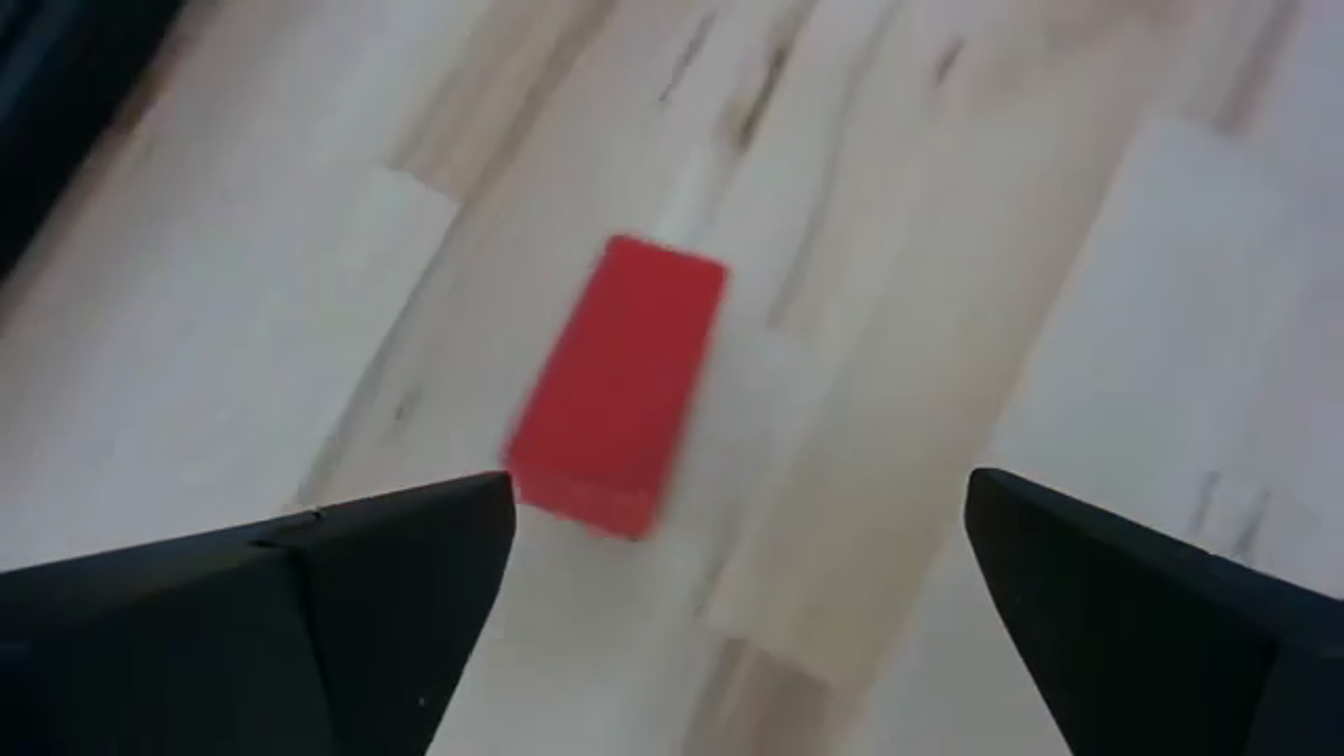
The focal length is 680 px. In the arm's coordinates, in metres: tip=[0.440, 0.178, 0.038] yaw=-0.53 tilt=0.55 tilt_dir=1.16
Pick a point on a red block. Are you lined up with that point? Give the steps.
Red block: at (616, 379)
Spot straight below the gripper: (740, 508)
Gap right in the picture ≈ -0.024 m
Gap up in the picture ≈ 0.024 m
Picture right, in the arm's axes = (cos(yaw), sin(yaw)) = (cos(-0.53), sin(-0.53)) = (0.863, -0.506)
Picture up, in the arm's axes = (-sin(yaw), cos(yaw)) = (0.506, 0.863)
Move = gap right · picture right + gap up · picture up = -0.024 · (0.863, -0.506) + 0.024 · (0.506, 0.863) = (-0.009, 0.033) m
Goal = tip + move = (0.440, 0.178) + (-0.009, 0.033) = (0.431, 0.211) m
Distance to move = √((-0.009)² + 0.033²) = 0.034 m
Lined up (within 0.02 m)? 0.034 ≥ 0.02, so no
